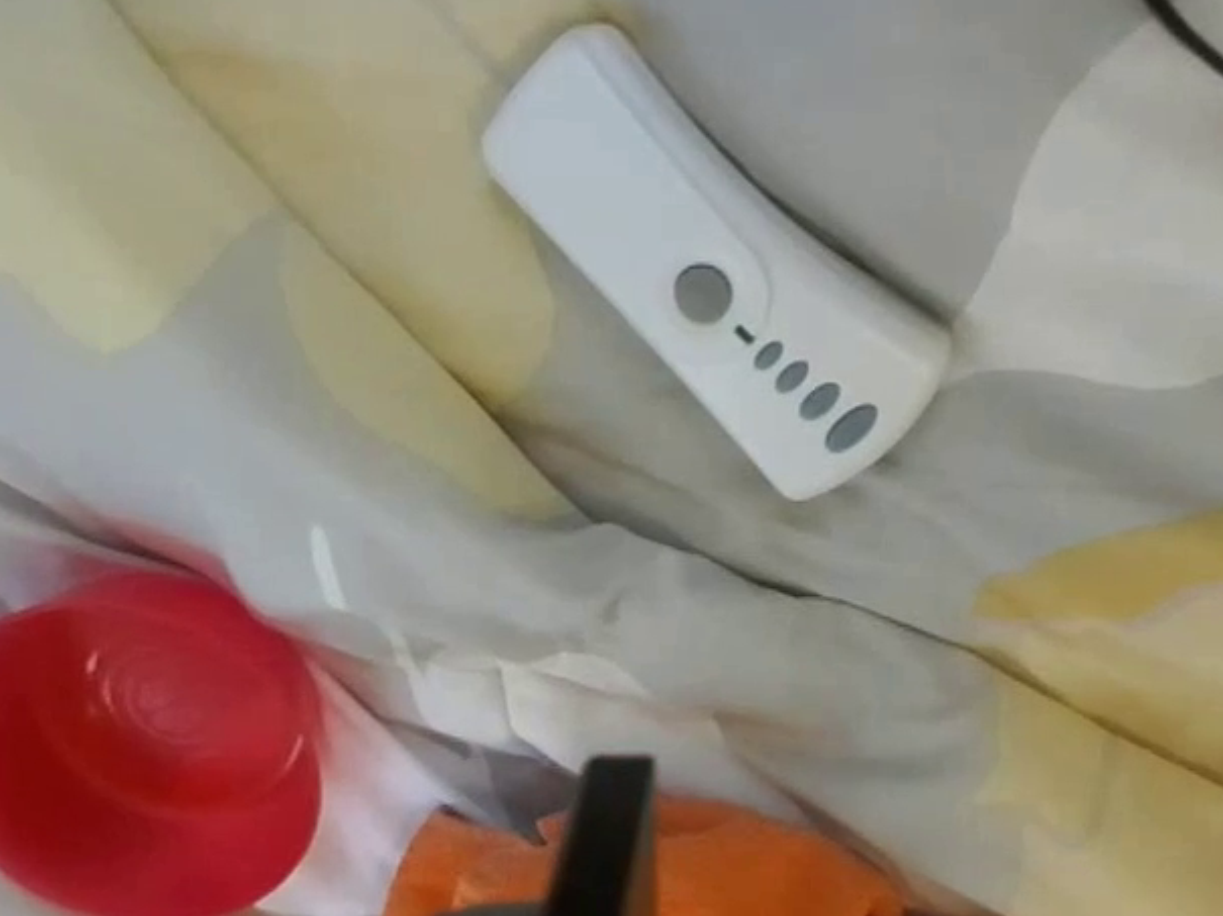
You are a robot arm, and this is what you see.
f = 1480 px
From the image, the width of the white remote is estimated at five centimetres.
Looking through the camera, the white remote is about thirty-seven centimetres away.
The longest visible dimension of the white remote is thirteen centimetres.
